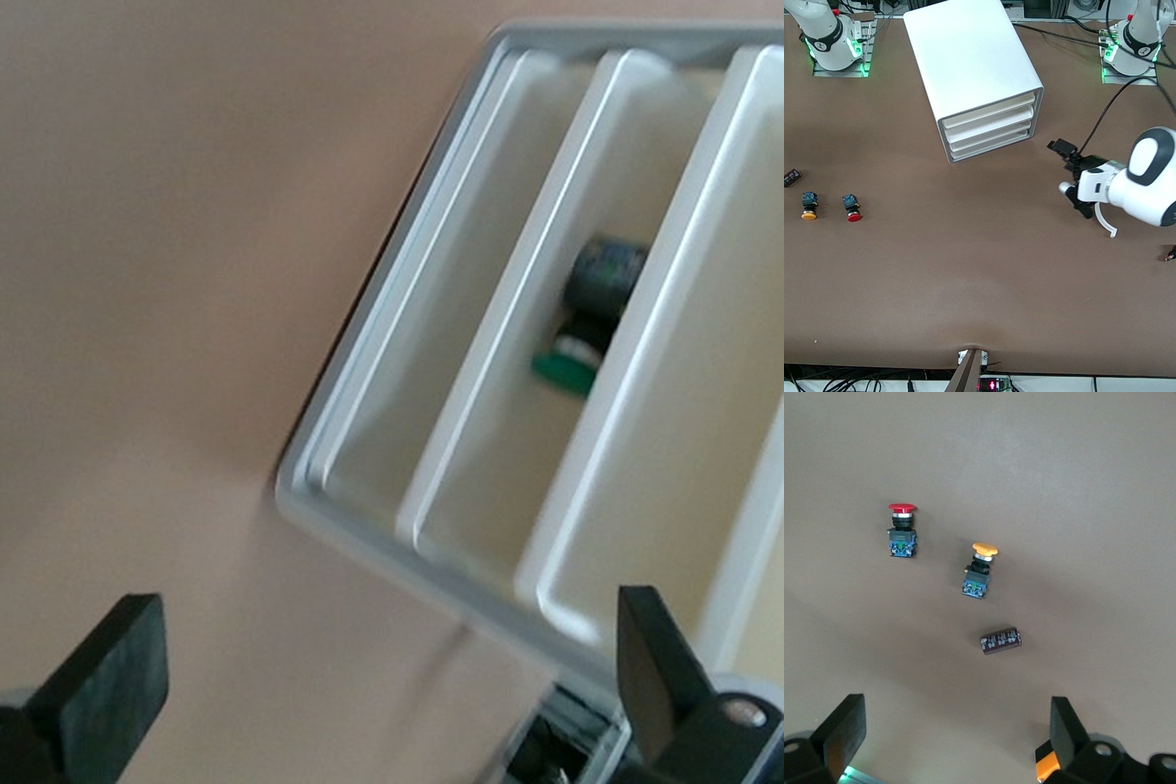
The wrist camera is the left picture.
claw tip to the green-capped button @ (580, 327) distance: 233 millimetres.
